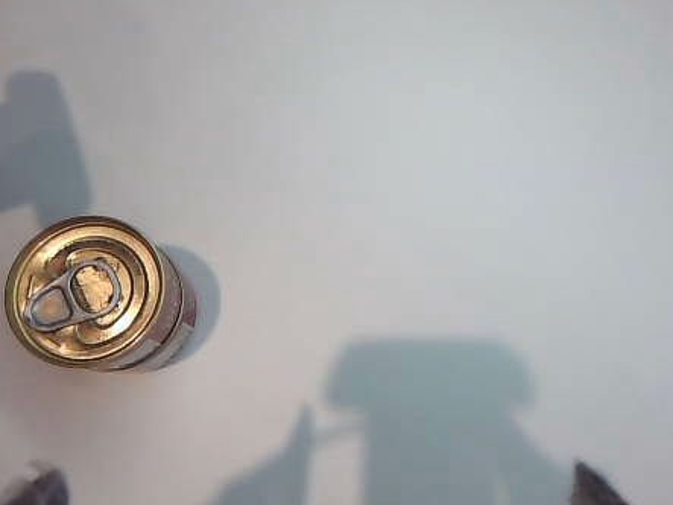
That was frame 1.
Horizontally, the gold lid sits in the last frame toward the left.
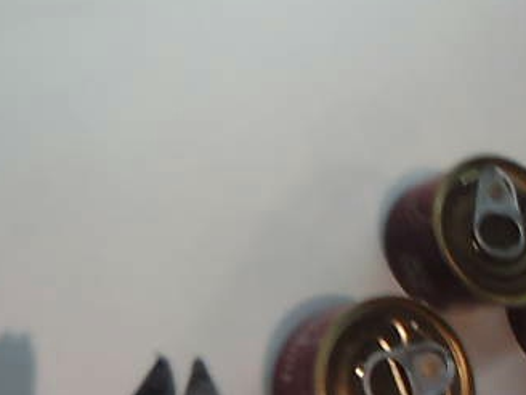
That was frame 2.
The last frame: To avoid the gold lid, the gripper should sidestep left.
